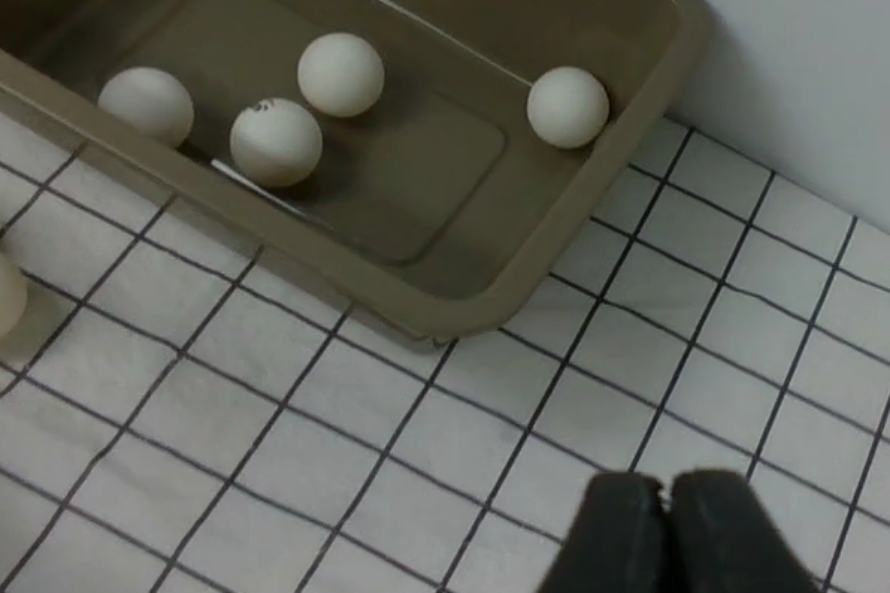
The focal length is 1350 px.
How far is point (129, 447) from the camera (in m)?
0.546
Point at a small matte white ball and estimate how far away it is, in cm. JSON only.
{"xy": [277, 132], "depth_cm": 59.9}
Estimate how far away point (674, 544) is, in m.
0.102
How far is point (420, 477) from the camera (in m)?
0.565
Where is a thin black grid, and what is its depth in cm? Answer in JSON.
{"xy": [748, 217], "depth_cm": 68.0}
